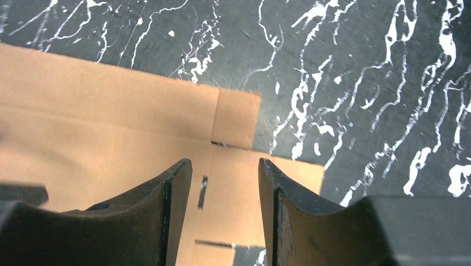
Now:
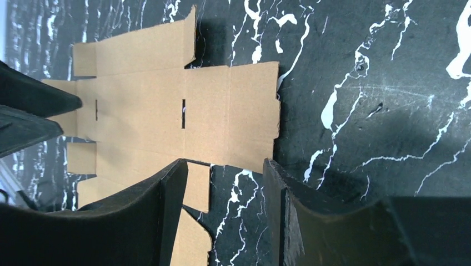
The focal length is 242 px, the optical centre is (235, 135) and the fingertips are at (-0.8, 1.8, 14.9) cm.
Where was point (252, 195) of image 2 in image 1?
out of view
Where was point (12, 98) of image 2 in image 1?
out of view
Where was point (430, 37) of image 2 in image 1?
[400, 169]
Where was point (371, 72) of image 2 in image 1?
[374, 183]
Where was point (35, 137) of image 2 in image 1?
out of view
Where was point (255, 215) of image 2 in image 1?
out of view
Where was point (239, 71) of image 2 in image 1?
[284, 164]
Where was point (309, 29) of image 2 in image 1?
[341, 143]
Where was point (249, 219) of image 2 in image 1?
out of view
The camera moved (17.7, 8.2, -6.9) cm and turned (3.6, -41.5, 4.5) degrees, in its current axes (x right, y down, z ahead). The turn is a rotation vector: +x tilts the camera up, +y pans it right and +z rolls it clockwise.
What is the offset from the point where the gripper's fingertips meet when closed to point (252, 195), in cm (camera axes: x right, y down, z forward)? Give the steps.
Match in image 1: out of view, so can't triangulate
Depth ≈ 20.6 cm
Right of the camera = (x - centre x) · depth / focal length = (252 - 235) · 20.6 / 242 = 1.4 cm
Down from the camera = (y - centre y) · depth / focal length = (195 - 135) · 20.6 / 242 = 5.1 cm
Offset = (right, down, depth) - fingertips = (1.4, 5.1, 20.6) - (-0.8, 1.8, 14.9) = (2.2, 3.3, 5.7) cm
Would closing now pinch that exact spot? no
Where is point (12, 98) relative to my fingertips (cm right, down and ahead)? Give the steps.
Match in image 1: out of view, so can't triangulate
Depth ≈ 26.2 cm
Right of the camera ≈ -24.6 cm
Down from the camera ≈ -4.0 cm
Offset = (right, down, depth) - fingertips = (-24.6, -4.0, 26.2) - (-0.8, 1.8, 14.9) = (-23.8, -5.8, 11.3) cm
Would closing now pinch that exact spot? no
